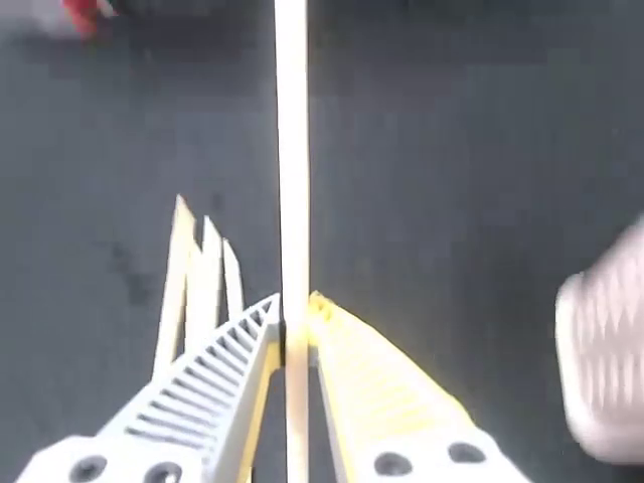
[request] Could you estimate how far the spot at x=103, y=336 is from the camera? Measure in m. Tell me briefly.
[reply] Roughly 0.295 meters.
[request] Depth-wise, how much farther is the spot at x=169, y=129 than the spot at x=515, y=254? Measure in m. Tell me briefly.
[reply] By about 0.080 meters.
[request] How far off is the spot at x=547, y=243 from whoever took this picture? Measure in m. Tell me briefly.
[reply] Estimated at 0.250 meters.
[request] How far is the spot at x=103, y=336 away from the spot at x=547, y=243? Measure in m. Answer in a sentence.
[reply] It comes to 0.273 meters.
[request] Along the viewing direction, how far away is the spot at x=433, y=453? Measure in m. Answer in a sentence.
[reply] I'd say 0.074 meters.
[request] Quick one: depth of the spot at x=606, y=409? Measure in m. Tell me briefly.
[reply] Approximately 0.206 meters.
[request] How far is the spot at x=403, y=254 from where the picture was taken? Measure in m. Tell me briefly.
[reply] Somewhere near 0.266 meters.
[request] What is the direct line distance between the spot at x=403, y=254 and the spot at x=606, y=409? Measure in m. Tell me briefly.
[reply] Approximately 0.120 meters.
